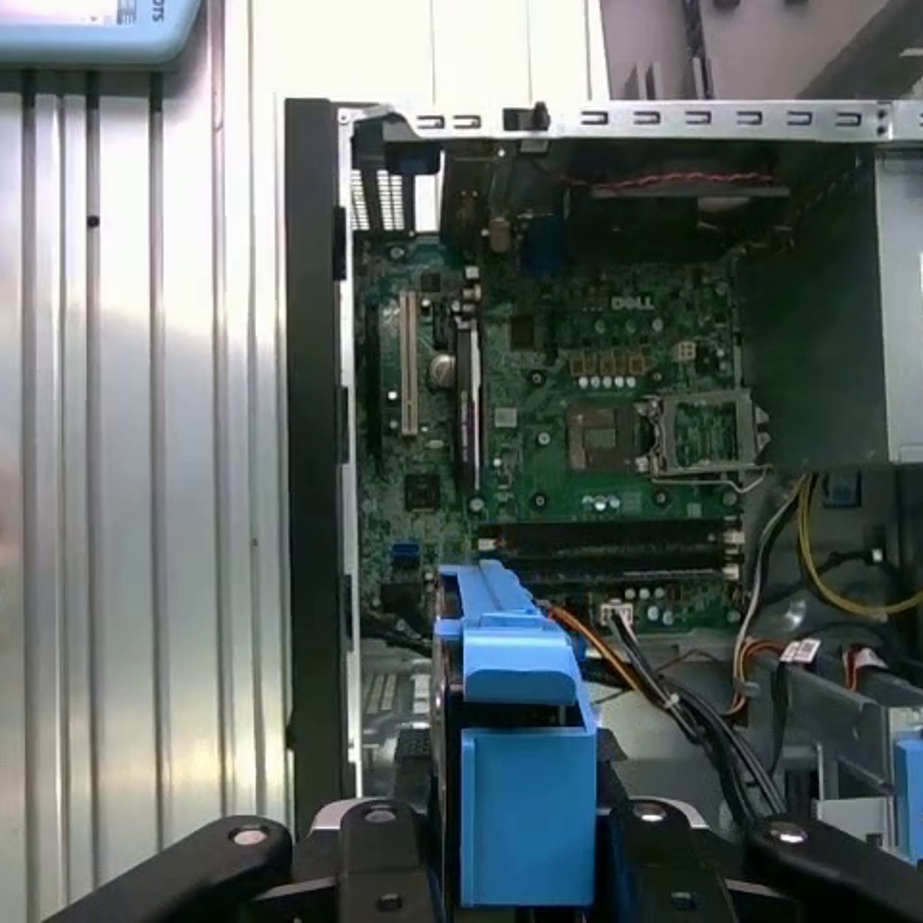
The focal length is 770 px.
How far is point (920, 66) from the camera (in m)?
0.473
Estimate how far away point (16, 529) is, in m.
0.474
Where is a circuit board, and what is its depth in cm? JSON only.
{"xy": [552, 424], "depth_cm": 47.0}
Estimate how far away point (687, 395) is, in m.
0.465
